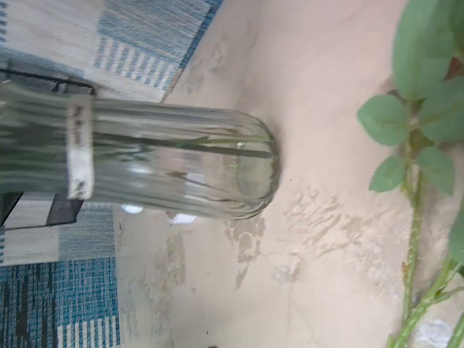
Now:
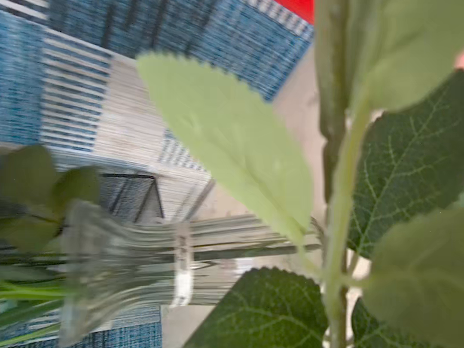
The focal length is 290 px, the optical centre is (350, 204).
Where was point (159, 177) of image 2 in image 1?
[99, 88]
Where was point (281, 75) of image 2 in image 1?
out of view
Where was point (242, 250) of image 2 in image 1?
[168, 142]
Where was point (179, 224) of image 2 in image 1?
[81, 98]
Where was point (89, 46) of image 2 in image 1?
out of view
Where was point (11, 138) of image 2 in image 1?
out of view
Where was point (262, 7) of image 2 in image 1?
out of view
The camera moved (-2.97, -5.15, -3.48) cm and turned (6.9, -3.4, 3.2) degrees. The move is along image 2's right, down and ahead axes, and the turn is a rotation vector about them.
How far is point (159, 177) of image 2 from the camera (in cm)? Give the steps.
In image 1: (99, 88)
Lens distortion: small, but non-square pixels can throw off triangulation
Estimated depth ~ 58.2 cm
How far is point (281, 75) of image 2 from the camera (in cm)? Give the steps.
In image 1: out of view, so can't triangulate
Estimated depth ~ 45.2 cm
